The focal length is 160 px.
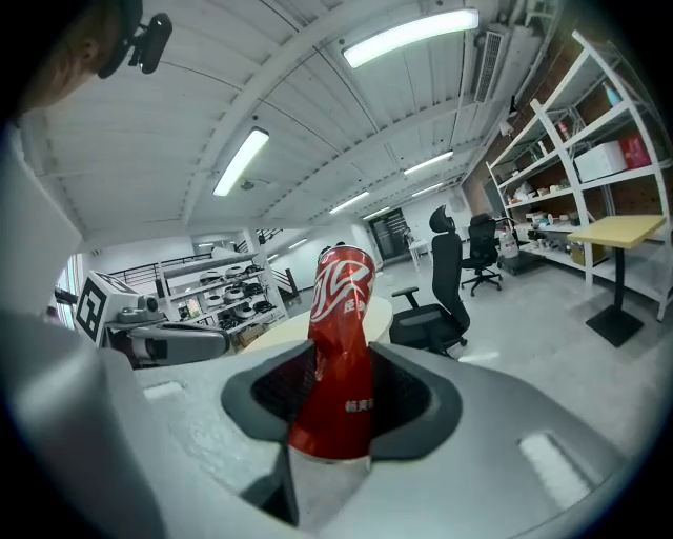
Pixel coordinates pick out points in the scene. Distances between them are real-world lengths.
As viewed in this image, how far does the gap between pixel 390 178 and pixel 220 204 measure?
3869 millimetres

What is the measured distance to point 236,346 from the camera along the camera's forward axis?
223.1 centimetres

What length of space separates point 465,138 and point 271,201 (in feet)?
14.87

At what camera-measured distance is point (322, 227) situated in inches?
188.35

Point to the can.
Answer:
[340,358]

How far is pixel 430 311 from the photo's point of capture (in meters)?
1.09

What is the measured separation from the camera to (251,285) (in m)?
2.65

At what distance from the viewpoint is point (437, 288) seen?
1.03 metres

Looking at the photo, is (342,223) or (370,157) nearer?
(370,157)

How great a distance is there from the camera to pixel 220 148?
1.14 metres

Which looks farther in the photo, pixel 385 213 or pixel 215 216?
pixel 385 213

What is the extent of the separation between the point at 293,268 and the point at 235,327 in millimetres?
3184

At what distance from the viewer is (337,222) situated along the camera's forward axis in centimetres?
469.6

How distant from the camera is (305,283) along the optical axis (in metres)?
5.14

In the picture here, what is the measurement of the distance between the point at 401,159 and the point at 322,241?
3098 mm

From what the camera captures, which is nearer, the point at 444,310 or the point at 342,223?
the point at 444,310

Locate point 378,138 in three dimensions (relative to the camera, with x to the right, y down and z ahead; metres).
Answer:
(0.533, -1.954, 2.009)

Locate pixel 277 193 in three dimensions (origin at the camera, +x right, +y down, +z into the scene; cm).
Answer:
(-128.0, -143.9, 281.2)
